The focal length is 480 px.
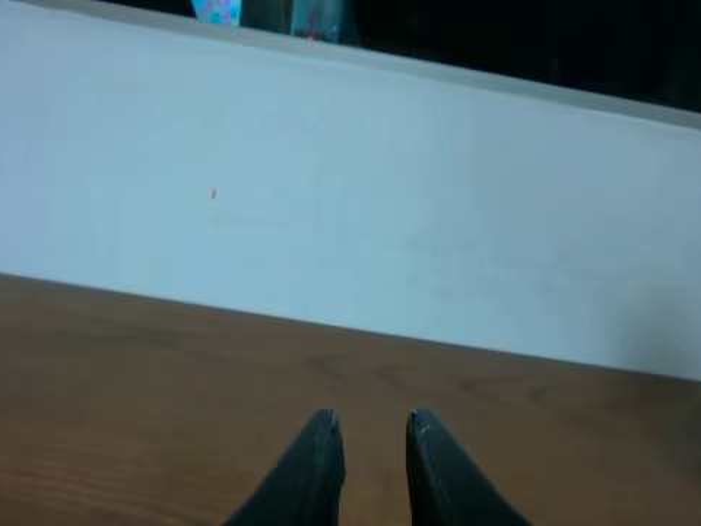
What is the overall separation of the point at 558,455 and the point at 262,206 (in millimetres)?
476

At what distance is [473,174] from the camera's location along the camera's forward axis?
61.9cm

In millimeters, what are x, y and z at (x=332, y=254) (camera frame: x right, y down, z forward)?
(-25, -11, 670)

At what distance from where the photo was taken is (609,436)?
0.557 metres

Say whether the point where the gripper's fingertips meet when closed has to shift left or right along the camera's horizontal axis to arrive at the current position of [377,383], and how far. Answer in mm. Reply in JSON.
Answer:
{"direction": "right", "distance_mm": 30}

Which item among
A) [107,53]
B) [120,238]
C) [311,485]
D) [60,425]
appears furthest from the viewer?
[120,238]

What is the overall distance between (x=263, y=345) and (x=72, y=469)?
25.9 centimetres

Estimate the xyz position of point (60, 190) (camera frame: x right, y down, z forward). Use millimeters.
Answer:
(-391, -98, 657)

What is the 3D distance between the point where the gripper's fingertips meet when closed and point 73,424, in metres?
0.466

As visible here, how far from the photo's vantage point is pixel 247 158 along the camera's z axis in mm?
628

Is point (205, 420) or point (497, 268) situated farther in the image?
point (497, 268)

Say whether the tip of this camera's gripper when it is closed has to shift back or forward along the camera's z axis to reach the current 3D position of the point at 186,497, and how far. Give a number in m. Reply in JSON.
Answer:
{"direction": "forward", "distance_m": 0.307}

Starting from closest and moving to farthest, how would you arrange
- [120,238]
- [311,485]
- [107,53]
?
[311,485] < [107,53] < [120,238]

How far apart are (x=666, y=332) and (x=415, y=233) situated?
16.34 inches

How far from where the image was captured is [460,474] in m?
0.065

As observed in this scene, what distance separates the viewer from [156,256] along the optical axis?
68.5cm

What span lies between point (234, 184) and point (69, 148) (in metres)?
0.218

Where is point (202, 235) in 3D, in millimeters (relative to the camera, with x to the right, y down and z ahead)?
(-205, -37, 671)

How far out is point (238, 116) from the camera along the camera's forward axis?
1.999 feet

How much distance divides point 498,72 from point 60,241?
0.648 meters

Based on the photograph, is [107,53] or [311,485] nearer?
[311,485]

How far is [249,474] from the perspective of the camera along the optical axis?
1.426 feet

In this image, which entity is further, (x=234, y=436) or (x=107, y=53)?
(x=107, y=53)

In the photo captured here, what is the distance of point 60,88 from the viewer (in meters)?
0.609

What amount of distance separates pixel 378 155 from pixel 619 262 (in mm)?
373

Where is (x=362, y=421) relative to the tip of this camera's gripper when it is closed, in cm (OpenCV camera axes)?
(1.0, 14.0, 42.6)

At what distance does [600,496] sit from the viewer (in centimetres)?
46.6
